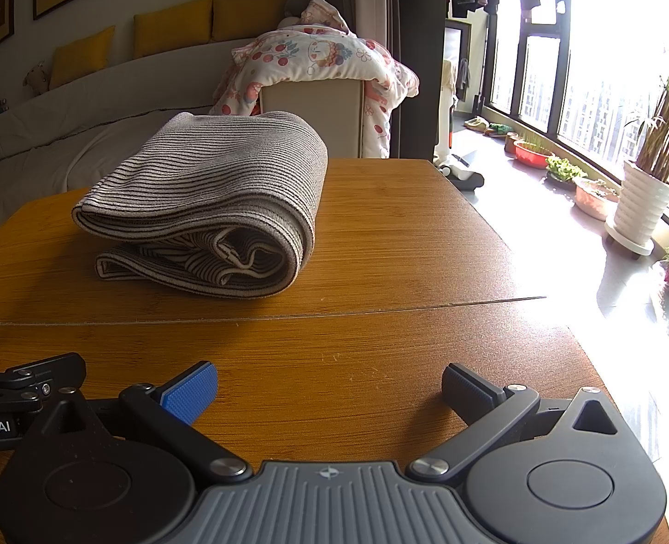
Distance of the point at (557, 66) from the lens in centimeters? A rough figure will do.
About 200 centimetres
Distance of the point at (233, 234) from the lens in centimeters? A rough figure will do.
About 18 centimetres
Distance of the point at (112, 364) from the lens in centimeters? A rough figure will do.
About 16 centimetres
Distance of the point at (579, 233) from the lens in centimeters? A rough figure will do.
About 145 centimetres
